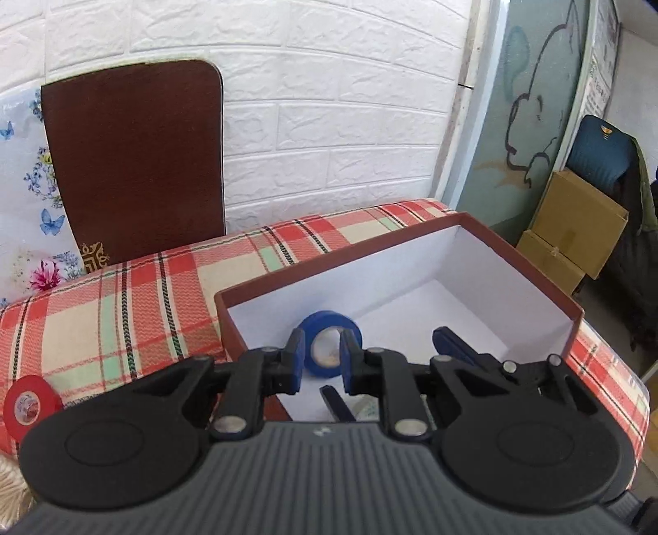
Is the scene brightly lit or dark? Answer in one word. Bright
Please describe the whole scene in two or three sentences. A black two-fingered gripper reaches over a shallow box with a white inside and a brown rim, which holds a blue roll of tape. The box sits on a red, cream and black plaid cloth, with a red roll of tape off to the left. Behind it are a white brick-patterned wall, a dark brown panel, and some cardboard boxes stacked on the right.
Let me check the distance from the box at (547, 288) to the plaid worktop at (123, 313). approx 405 millimetres
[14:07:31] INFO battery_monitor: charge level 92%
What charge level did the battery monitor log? 92%
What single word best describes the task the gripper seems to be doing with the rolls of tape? Sorting
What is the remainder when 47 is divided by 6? The remainder is 5, because 6 times 7 is 42.
